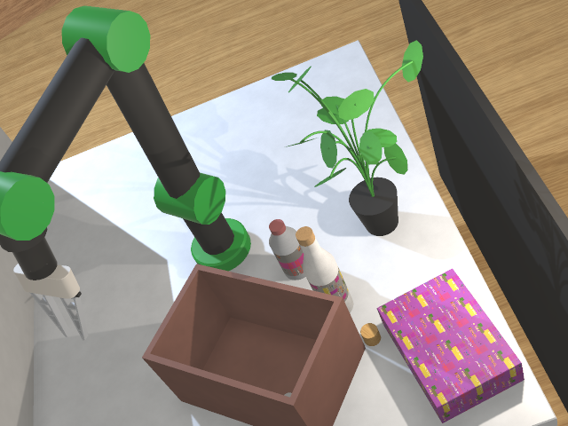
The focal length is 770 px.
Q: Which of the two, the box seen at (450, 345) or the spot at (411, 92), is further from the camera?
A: the spot at (411, 92)
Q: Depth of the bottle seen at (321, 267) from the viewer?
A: 1.34 m
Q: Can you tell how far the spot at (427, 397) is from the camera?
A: 1.28 m
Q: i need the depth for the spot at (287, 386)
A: 1.39 m
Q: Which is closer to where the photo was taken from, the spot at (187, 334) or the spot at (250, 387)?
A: the spot at (250, 387)
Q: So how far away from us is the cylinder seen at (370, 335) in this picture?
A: 1.37 m
